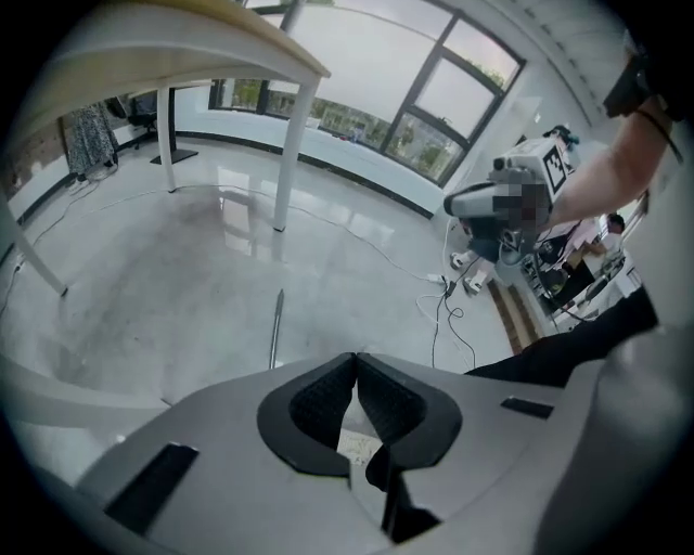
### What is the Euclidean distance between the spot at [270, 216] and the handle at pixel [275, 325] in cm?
62.3 cm

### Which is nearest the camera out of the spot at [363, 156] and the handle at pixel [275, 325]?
the handle at pixel [275, 325]

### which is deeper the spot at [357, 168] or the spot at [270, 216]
the spot at [357, 168]

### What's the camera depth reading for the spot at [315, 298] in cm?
63.2 cm

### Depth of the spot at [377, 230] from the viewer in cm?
114.6 cm

